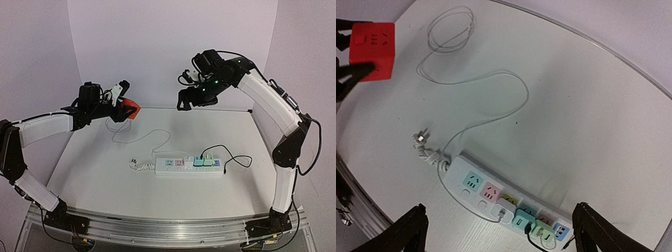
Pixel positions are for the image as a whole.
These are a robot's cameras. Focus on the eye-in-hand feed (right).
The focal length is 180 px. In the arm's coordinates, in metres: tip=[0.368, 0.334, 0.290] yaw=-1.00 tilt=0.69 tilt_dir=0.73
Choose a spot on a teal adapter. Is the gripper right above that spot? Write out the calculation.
Teal adapter: pixel (523, 219)
Going straight down, the gripper lands at: (516, 179)
Gap right in the picture ≈ 0.015 m
Gap up in the picture ≈ -0.067 m
Picture right, in the arm's axes = (cos(yaw), sin(yaw)) = (cos(-1.00), sin(-1.00)) = (0.540, -0.841)
Picture up, in the arm's axes = (-sin(yaw), cos(yaw)) = (0.841, 0.540)
Move = gap right · picture right + gap up · picture up = 0.015 · (0.540, -0.841) + (-0.067) · (0.841, 0.540) = (-0.048, -0.049) m
Goal = tip + move = (0.368, 0.334) + (-0.048, -0.049) = (0.320, 0.285) m
Length of the move = √((-0.048)² + (-0.049)²) = 0.069 m
Lined up (within 0.02 m)? 0.069 ≥ 0.02, so no
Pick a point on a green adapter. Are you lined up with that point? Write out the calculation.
Green adapter: pixel (545, 230)
Going straight down, the gripper lands at: (516, 179)
Gap right in the picture ≈ 0.054 m
Gap up in the picture ≈ -0.089 m
Picture right, in the arm's axes = (cos(yaw), sin(yaw)) = (cos(-1.00), sin(-1.00)) = (0.540, -0.841)
Picture up, in the arm's axes = (-sin(yaw), cos(yaw)) = (0.841, 0.540)
Move = gap right · picture right + gap up · picture up = 0.054 · (0.540, -0.841) + (-0.089) · (0.841, 0.540) = (-0.046, -0.093) m
Goal = tip + move = (0.368, 0.334) + (-0.046, -0.093) = (0.322, 0.241) m
Length of the move = √((-0.046)² + (-0.093)²) = 0.104 m
Lined up (within 0.02 m)? 0.104 ≥ 0.02, so no
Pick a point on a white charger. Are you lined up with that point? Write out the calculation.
White charger: pixel (505, 209)
Going straight down, the gripper lands at: (516, 179)
Gap right in the picture ≈ -0.021 m
Gap up in the picture ≈ -0.059 m
Picture right, in the arm's axes = (cos(yaw), sin(yaw)) = (cos(-1.00), sin(-1.00)) = (0.540, -0.841)
Picture up, in the arm's axes = (-sin(yaw), cos(yaw)) = (0.841, 0.540)
Move = gap right · picture right + gap up · picture up = -0.021 · (0.540, -0.841) + (-0.059) · (0.841, 0.540) = (-0.061, -0.014) m
Goal = tip + move = (0.368, 0.334) + (-0.061, -0.014) = (0.307, 0.320) m
Length of the move = √((-0.061)² + (-0.014)²) = 0.063 m
Lined up (within 0.02 m)? 0.063 ≥ 0.02, so no
